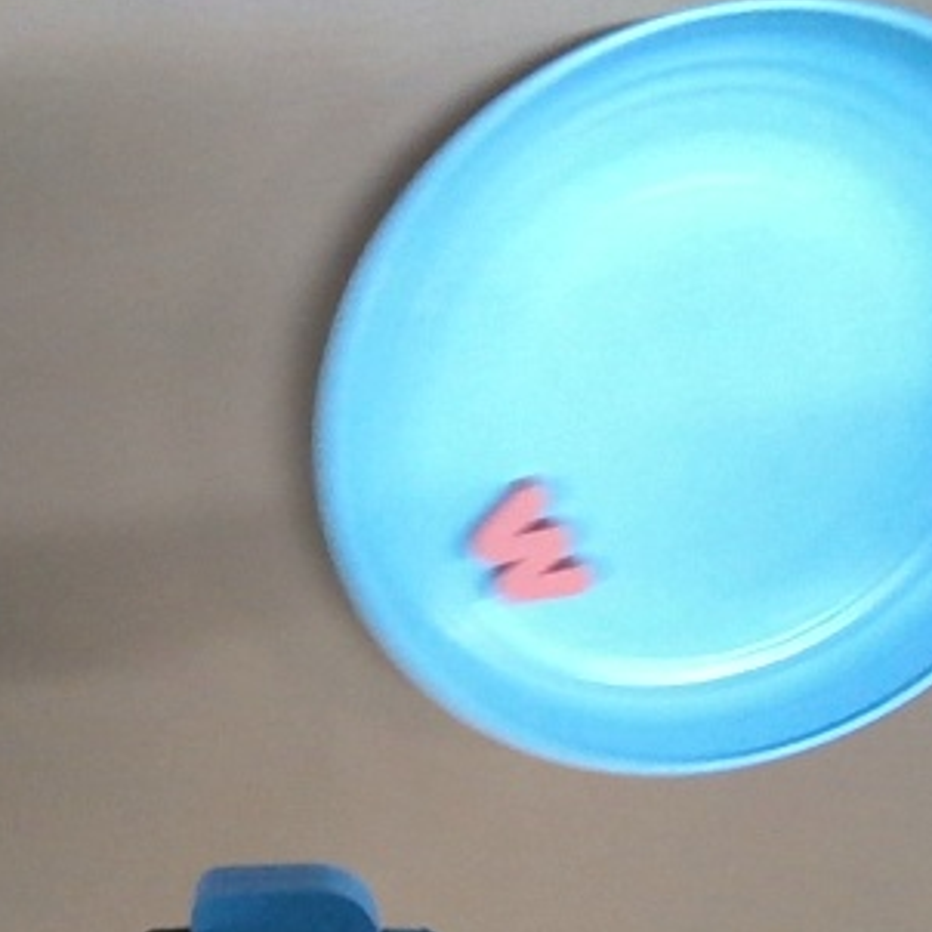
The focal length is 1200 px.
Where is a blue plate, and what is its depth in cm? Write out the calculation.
Location: (726, 378)
Opposite edges: (723, 7), (723, 766)
Size in the image = 766 - 7 = 759 px
Real size: about 19.5 cm
Depth = focal length * real size / size in the image = 1200 * 19.5 / 759 = 30.8 cm
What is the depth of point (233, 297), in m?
0.290
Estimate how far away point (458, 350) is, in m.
0.293
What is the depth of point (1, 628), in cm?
32.5
